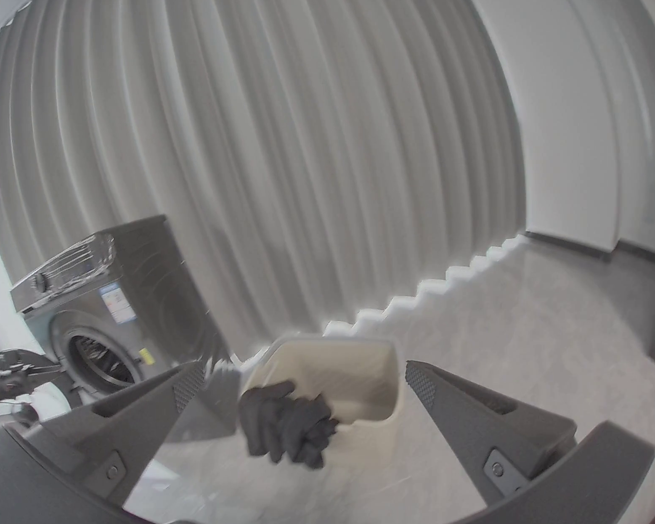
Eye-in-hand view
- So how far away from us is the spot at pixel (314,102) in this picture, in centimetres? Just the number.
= 76.7
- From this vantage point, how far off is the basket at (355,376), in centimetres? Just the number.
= 66.0
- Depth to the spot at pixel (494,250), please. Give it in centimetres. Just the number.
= 137.0
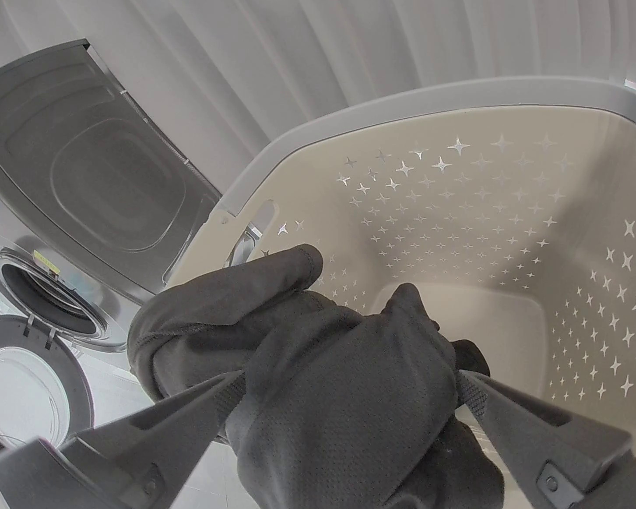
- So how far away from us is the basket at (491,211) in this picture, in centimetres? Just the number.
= 20.9
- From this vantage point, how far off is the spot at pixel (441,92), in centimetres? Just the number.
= 14.8
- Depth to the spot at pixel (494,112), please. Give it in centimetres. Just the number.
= 13.2
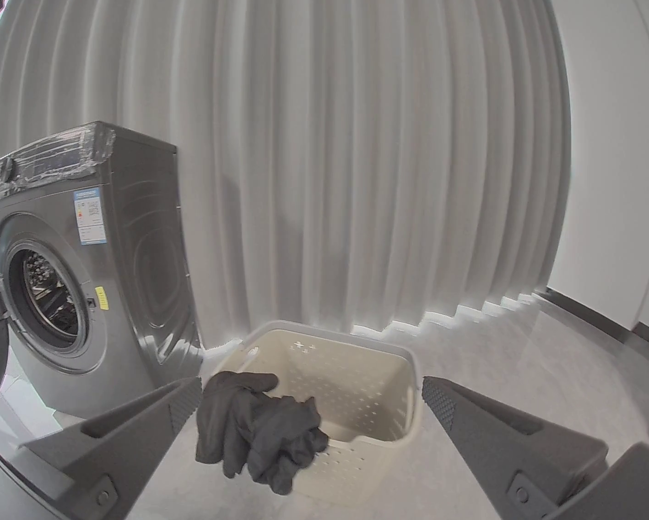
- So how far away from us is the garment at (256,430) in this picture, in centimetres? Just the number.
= 32.0
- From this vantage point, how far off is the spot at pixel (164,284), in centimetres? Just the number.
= 58.9
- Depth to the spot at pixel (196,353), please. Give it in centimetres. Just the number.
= 79.9
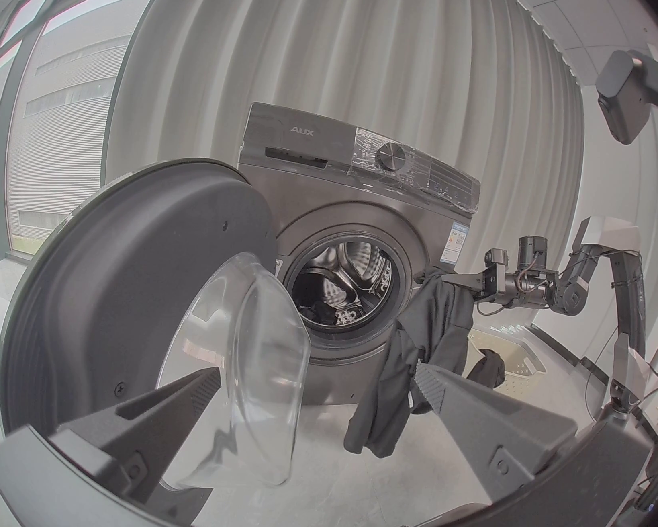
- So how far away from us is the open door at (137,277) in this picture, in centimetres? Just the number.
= 7.0
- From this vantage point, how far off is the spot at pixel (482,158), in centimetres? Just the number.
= 87.7
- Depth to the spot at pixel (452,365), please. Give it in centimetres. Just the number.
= 32.3
